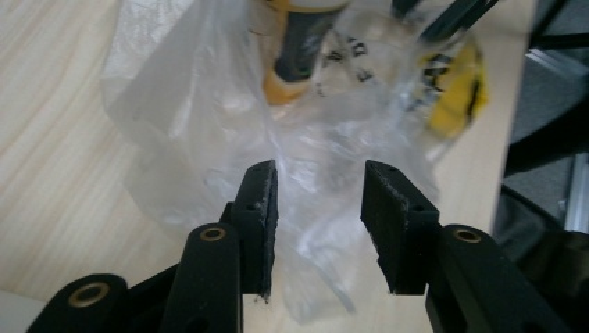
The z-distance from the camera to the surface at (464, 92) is twenty-three centimetres.
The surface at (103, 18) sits twenty-three centimetres from the camera.
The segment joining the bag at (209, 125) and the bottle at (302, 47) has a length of nine centimetres.
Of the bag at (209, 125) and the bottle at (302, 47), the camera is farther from the bag.
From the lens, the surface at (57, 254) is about twenty centimetres away.
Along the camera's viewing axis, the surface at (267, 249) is eight centimetres out.
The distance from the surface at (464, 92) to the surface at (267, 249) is twenty-two centimetres.
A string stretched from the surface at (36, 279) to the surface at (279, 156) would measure eighteen centimetres.
